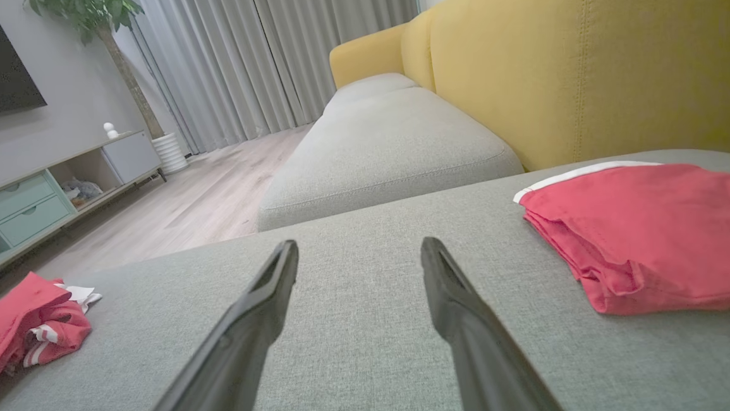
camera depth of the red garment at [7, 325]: 28 cm
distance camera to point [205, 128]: 364 cm
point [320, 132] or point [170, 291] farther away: Point [320, 132]
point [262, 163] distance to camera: 246 cm
